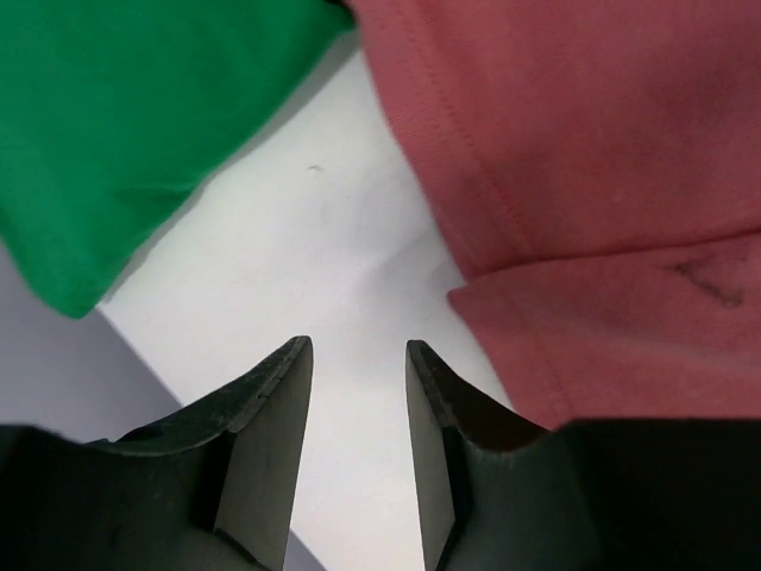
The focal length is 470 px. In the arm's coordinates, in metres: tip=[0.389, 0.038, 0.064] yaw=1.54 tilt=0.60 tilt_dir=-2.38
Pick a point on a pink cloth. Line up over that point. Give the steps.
Pink cloth: pixel (579, 136)
Going straight down, the gripper lands at: (404, 297)
Gap right in the image ≈ 0.052 m
Gap up in the image ≈ 0.065 m
Image right, in the arm's axes = (cos(yaw), sin(yaw)) = (cos(1.54), sin(1.54)) = (0.031, 1.000)
Image up, in the arm's axes = (-sin(yaw), cos(yaw)) = (-1.000, 0.031)
Move = gap right * image right + gap up * image up = 0.052 * (0.031, 1.000) + 0.065 * (-1.000, 0.031) = (-0.063, 0.054) m
Goal = tip + move = (0.389, 0.038) + (-0.063, 0.054) = (0.326, 0.092) m
Length of the move = sqrt((-0.063)^2 + 0.054^2) = 0.083 m
Already lined up (within 0.02 m)? 0.083 >= 0.02, so no
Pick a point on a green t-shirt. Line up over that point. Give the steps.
Green t-shirt: pixel (131, 95)
Going straight down, the gripper lands at: (404, 297)
Gap right in the image ≈ -0.081 m
Gap up in the image ≈ 0.073 m
Image right, in the arm's axes = (cos(yaw), sin(yaw)) = (cos(1.54), sin(1.54)) = (0.031, 1.000)
Image up, in the arm's axes = (-sin(yaw), cos(yaw)) = (-1.000, 0.031)
Move = gap right * image right + gap up * image up = -0.081 * (0.031, 1.000) + 0.073 * (-1.000, 0.031) = (-0.076, -0.079) m
Goal = tip + move = (0.389, 0.038) + (-0.076, -0.079) = (0.313, -0.041) m
Length of the move = sqrt((-0.076)^2 + (-0.079)^2) = 0.110 m
Already lined up (within 0.02 m)? 0.110 >= 0.02, so no
